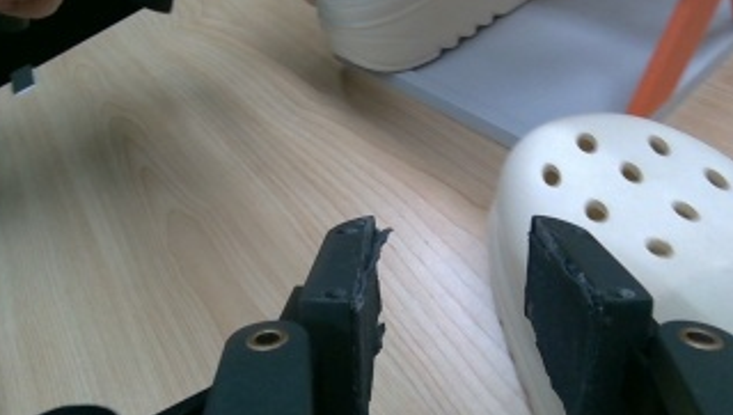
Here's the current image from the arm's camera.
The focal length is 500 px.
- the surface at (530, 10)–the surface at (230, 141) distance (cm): 22.4
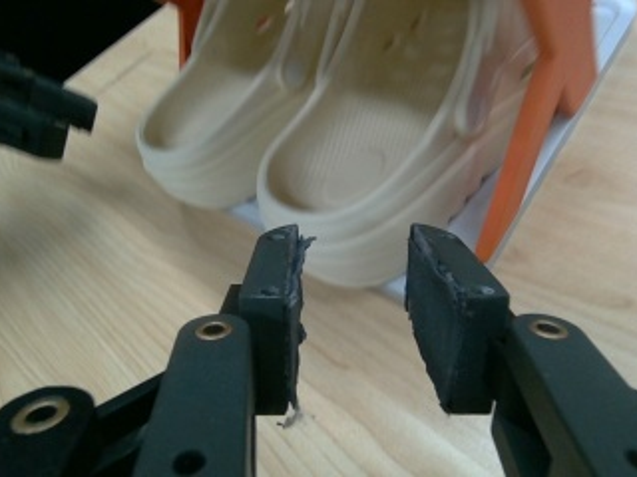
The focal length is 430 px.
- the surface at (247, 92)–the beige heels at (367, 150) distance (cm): 7.6
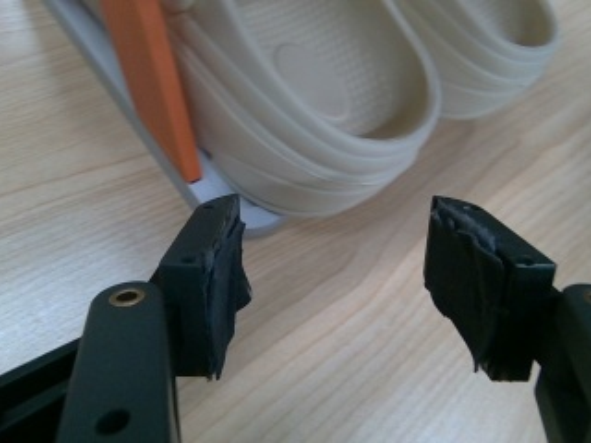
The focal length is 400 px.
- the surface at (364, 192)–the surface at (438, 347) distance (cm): 8.4
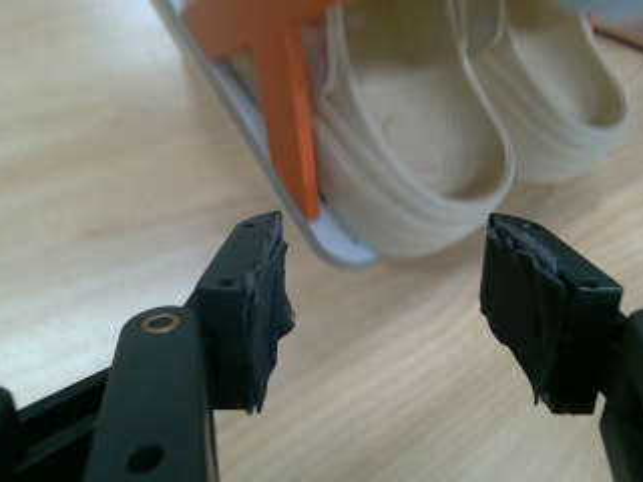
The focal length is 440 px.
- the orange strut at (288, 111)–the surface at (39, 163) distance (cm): 11.9
